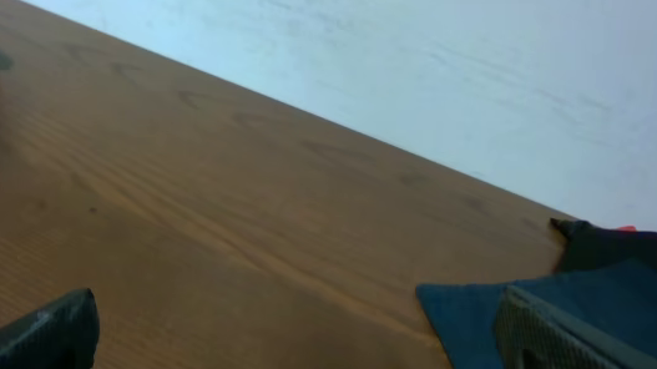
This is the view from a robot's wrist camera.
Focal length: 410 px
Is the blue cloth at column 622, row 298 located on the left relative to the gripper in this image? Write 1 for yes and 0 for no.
0
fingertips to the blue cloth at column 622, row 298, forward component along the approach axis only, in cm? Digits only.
22.7
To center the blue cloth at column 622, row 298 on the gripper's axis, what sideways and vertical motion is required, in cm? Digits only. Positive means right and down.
(31.1, 19.5)
